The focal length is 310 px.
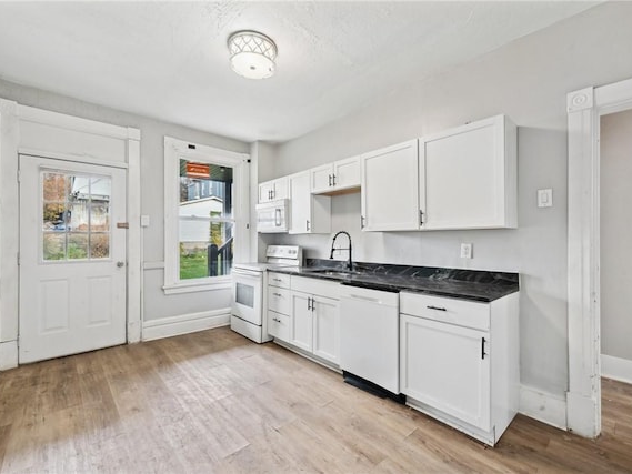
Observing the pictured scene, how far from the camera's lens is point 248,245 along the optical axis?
14.5ft

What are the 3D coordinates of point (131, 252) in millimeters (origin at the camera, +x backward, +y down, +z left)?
(-3456, 175, 2075)

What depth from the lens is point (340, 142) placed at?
3.58 meters

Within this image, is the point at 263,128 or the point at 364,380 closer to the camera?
the point at 364,380

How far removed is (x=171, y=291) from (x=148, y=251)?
0.56m

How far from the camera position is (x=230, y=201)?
172 inches

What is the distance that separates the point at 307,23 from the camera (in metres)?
2.02

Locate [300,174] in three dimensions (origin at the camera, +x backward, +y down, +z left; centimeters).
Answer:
(-361, -73, 18)

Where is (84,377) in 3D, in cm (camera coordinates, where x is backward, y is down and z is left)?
(-263, 121, 198)

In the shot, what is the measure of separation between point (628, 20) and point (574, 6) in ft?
0.96

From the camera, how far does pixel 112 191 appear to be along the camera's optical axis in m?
3.38

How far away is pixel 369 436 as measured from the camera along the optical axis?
185 cm

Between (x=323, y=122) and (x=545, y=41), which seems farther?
(x=323, y=122)

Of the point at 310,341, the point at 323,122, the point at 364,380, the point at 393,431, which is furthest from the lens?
the point at 323,122

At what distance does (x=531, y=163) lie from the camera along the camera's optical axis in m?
2.11

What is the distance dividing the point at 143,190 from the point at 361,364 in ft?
10.0

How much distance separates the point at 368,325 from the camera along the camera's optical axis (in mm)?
2356

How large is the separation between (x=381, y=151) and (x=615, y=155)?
1.98m

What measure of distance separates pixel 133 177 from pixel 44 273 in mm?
1286

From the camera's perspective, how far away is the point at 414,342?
2.09 meters

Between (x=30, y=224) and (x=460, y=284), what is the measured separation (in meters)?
3.88

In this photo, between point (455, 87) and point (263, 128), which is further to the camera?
point (263, 128)

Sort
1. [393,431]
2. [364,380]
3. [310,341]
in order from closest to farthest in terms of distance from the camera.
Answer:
[393,431]
[364,380]
[310,341]
